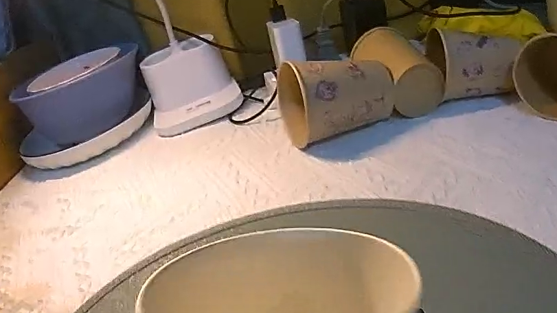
**Question:** If a fog effect that thickens with distance were added to this image, which of the desk lamp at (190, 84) or the cup would look more washed out?
**Answer:** The desk lamp.

**Question:** Which direction, left or right as seen in the image, should the cup be nudged to get it closer to the desk lamp?
**Answer:** Left.

**Question:** In standard image coordinates, is the x value of the desk lamp less than half the image width?
**Answer:** Yes.

